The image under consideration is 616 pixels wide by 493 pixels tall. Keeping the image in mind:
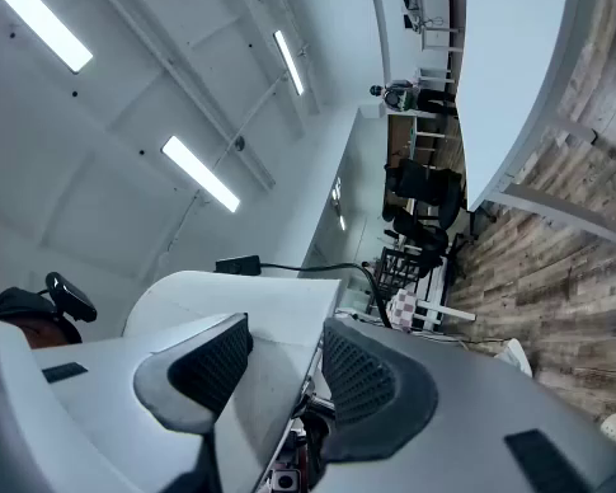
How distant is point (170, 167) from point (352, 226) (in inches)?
185.86

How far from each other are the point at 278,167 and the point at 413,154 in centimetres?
370.3

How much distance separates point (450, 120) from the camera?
10.120 ft

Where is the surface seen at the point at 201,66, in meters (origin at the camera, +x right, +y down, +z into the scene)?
(-1.406, -2.458, 1.708)

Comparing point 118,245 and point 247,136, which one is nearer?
point 118,245

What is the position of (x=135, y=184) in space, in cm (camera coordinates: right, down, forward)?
(-205.6, -69.9, 167.7)

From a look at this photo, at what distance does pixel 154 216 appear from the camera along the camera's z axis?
203.0 centimetres

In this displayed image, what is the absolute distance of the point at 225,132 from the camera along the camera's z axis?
7.933 ft

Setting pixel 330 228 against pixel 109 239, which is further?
pixel 330 228

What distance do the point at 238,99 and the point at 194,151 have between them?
1216 mm

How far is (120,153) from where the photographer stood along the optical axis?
1376 millimetres

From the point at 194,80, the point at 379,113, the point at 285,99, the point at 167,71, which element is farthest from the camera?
the point at 379,113

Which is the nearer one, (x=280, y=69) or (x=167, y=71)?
(x=167, y=71)

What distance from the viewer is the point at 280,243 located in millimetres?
3506

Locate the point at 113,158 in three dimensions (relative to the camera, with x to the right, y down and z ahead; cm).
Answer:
(-211.5, -92.7, 133.5)

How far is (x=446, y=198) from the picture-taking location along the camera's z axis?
1.773m

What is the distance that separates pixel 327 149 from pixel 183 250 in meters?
3.533

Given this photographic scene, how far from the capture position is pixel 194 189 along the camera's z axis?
2459 mm

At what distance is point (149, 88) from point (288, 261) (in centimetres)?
328.2

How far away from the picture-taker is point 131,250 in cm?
188.0

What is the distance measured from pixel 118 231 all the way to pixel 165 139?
1323 millimetres

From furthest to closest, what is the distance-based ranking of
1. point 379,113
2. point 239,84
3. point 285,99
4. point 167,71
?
point 379,113 > point 285,99 > point 239,84 > point 167,71

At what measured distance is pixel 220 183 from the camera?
1.967 meters
